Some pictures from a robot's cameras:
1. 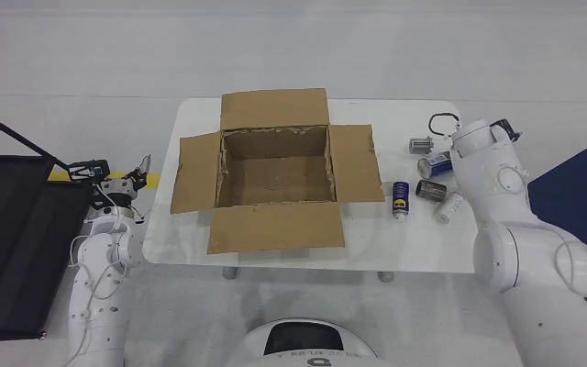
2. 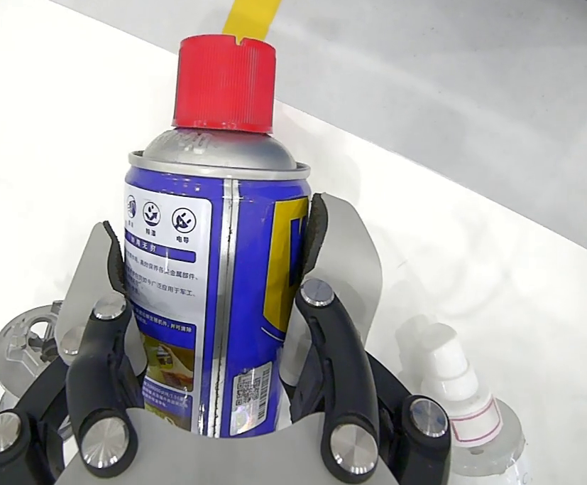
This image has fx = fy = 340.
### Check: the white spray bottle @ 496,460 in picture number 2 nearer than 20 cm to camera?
Yes.

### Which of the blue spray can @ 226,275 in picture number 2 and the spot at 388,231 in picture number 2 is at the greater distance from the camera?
The spot at 388,231 in picture number 2.

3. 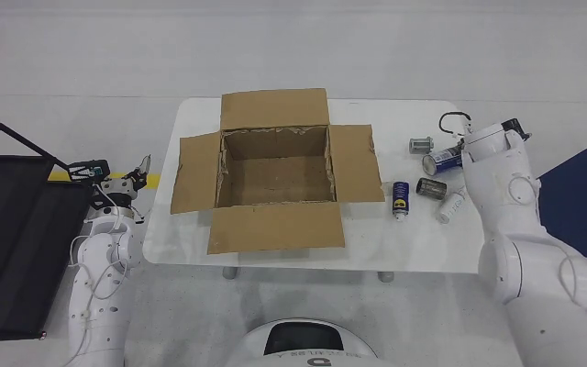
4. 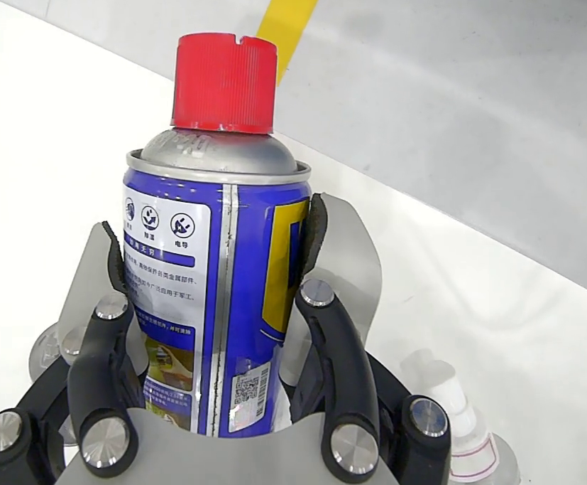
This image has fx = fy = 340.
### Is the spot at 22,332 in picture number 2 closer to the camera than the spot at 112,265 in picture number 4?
No.

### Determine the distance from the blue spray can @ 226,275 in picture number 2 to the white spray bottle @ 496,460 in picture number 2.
Around 12 cm.

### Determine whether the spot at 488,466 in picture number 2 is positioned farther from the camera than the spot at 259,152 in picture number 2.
Yes.

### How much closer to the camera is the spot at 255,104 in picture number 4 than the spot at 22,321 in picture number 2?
4 cm.

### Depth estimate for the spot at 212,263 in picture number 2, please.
Around 9 cm.

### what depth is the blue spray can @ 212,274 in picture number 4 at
Around 9 cm.

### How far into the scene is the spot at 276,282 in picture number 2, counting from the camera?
Around 10 cm.

